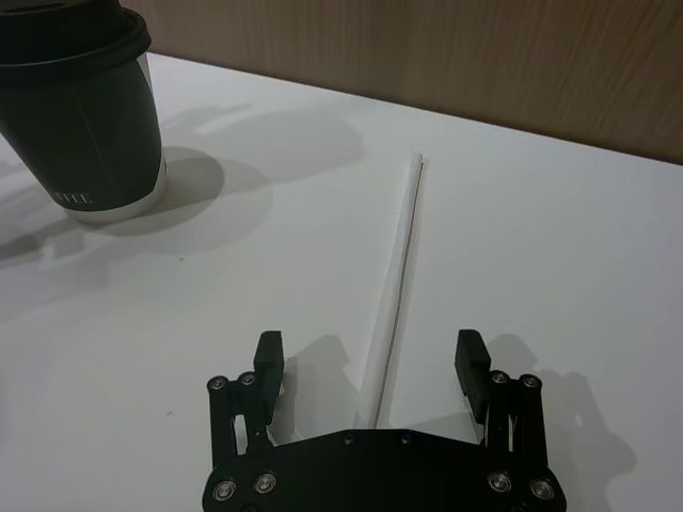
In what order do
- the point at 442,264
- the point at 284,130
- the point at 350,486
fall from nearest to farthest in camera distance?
the point at 350,486 < the point at 442,264 < the point at 284,130

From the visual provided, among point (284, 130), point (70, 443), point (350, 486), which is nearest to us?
point (350, 486)

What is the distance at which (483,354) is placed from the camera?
0.514ft

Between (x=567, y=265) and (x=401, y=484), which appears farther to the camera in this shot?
(x=567, y=265)

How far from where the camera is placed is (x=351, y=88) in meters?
0.37

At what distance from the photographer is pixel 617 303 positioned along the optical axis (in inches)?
8.60

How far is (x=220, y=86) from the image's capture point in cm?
38.0

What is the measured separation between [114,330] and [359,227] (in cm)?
13.9

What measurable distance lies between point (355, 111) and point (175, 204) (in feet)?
0.56

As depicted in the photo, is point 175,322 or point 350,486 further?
point 175,322

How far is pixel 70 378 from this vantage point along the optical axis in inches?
7.06

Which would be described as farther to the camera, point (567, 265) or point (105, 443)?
point (567, 265)

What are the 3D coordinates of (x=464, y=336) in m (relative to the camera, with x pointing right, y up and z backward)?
(0.048, -0.032, -0.166)

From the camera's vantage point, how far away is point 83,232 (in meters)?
0.24

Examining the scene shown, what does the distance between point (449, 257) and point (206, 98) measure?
259 mm

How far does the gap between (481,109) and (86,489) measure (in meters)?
0.34

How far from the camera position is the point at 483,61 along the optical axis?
311mm

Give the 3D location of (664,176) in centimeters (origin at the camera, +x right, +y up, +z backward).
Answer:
(22.8, 5.7, -29.5)

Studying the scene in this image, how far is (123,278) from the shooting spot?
21.7 centimetres

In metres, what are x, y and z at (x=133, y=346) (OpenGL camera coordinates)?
(-0.096, -0.041, -0.191)

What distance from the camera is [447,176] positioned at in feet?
0.95

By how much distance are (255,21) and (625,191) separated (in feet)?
1.07

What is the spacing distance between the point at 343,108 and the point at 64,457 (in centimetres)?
29.9
